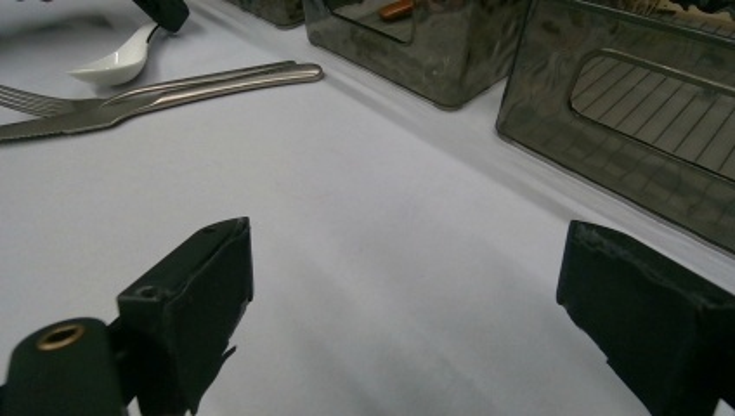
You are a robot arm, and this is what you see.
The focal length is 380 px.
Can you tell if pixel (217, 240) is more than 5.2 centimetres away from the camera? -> yes
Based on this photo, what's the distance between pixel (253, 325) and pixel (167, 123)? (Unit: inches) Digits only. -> 6.2
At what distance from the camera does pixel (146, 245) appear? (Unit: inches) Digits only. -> 6.7
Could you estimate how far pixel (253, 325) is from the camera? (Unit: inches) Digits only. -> 5.6
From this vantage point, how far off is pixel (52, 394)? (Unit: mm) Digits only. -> 47
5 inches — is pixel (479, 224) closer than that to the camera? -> no
